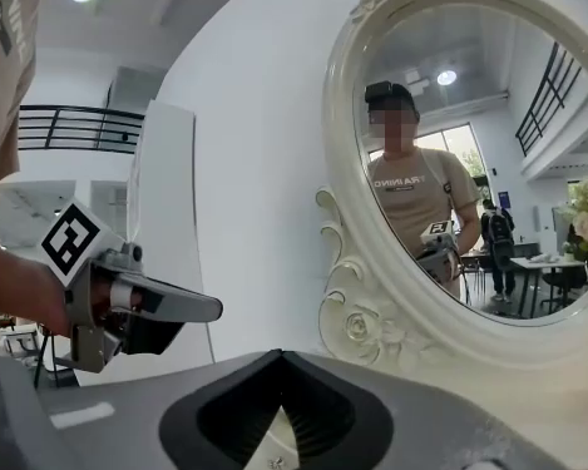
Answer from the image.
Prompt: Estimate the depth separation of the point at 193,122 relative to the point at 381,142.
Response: approx. 23.8 in

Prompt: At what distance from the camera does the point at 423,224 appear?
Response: approx. 9.9 in

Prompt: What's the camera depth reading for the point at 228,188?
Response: approx. 24.8 in

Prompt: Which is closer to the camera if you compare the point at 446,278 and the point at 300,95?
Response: the point at 446,278

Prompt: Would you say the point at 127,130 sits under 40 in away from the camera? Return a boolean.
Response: false

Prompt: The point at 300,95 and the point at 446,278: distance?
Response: approx. 19.0 in

